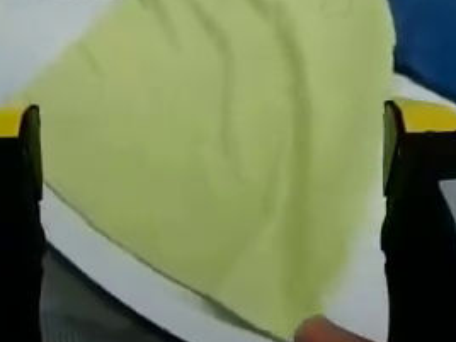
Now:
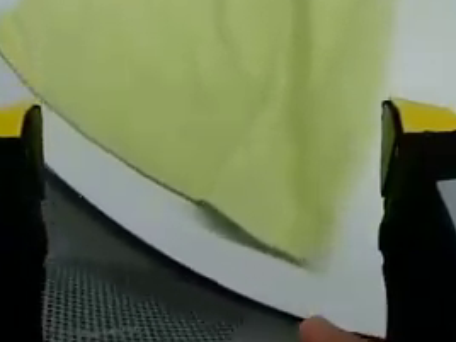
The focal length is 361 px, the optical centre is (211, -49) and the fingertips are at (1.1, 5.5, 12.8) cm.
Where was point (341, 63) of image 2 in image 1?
[336, 183]
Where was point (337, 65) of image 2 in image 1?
[333, 184]
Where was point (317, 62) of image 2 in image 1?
[315, 179]
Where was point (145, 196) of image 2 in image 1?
[150, 282]
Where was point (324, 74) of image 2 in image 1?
[321, 191]
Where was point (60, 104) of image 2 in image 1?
[69, 194]
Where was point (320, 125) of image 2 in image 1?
[316, 232]
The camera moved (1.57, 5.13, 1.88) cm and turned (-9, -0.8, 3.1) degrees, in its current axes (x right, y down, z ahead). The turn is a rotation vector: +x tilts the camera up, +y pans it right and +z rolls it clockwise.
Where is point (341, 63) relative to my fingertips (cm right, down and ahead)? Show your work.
Same point in image 1: (336, 183)
Lens distortion: too large to triangulate
Depth by eye ≈ 19.3 cm
Right of the camera ≈ 7.6 cm
Down from the camera ≈ 6.5 cm
From the fingertips = (right, down, depth) - fingertips = (7.6, 6.5, 19.3) - (1.1, 5.5, 12.8) = (6.5, 1.0, 6.5) cm
Is that point where the fingertips would close? no
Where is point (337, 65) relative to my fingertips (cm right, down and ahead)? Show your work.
Same point in image 1: (333, 184)
Lens distortion: too large to triangulate
Depth by eye ≈ 19.3 cm
Right of the camera ≈ 7.4 cm
Down from the camera ≈ 6.6 cm
From the fingertips = (right, down, depth) - fingertips = (7.4, 6.6, 19.3) - (1.1, 5.5, 12.8) = (6.3, 1.1, 6.5) cm
Is that point where the fingertips would close? no
